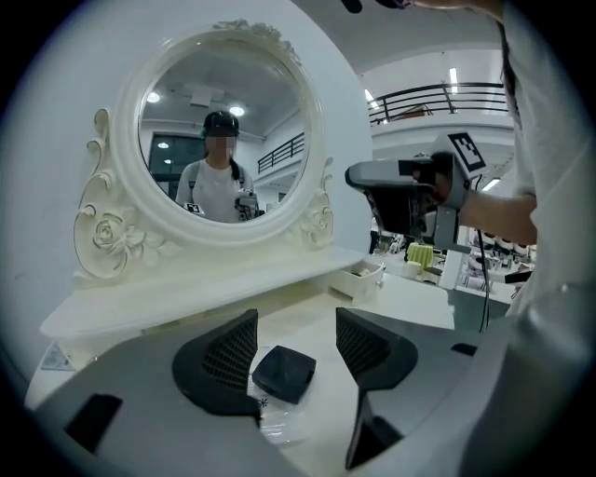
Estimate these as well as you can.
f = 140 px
Q1. Which of the spot at pixel 318,305 and the spot at pixel 313,182 is at the front, depth-wise?
A1. Pretty sure it's the spot at pixel 318,305.

Q2. How far apart, point to point, are the spot at pixel 331,255 and the spot at pixel 318,305? (Unit: cm)
A2. About 16.2 centimeters apart.

Q3. Need the farther of the spot at pixel 399,126 and the spot at pixel 331,255 from the camera.
A3. I think the spot at pixel 399,126.

Q4. Work out how far the spot at pixel 313,182 is from the spot at pixel 399,126. (Unit: cm)
A4. I'd say 280.5 centimeters.

Q5. How far off is the spot at pixel 358,339 from whoever took this picture? (Unit: cm)
A5. I'd estimate 6.1 centimeters.

